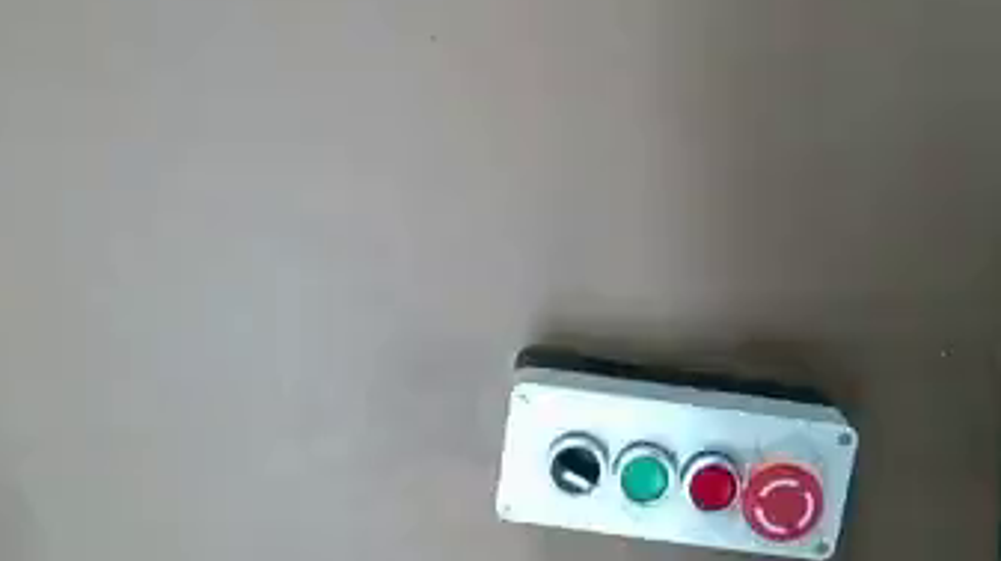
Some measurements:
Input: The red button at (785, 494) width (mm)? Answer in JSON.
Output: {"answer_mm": 38}
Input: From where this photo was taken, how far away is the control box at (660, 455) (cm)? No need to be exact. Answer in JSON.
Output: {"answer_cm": 56}
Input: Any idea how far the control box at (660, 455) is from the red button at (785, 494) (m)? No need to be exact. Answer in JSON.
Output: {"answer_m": 0.06}
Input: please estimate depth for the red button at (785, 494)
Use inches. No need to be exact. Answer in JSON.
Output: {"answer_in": 21}
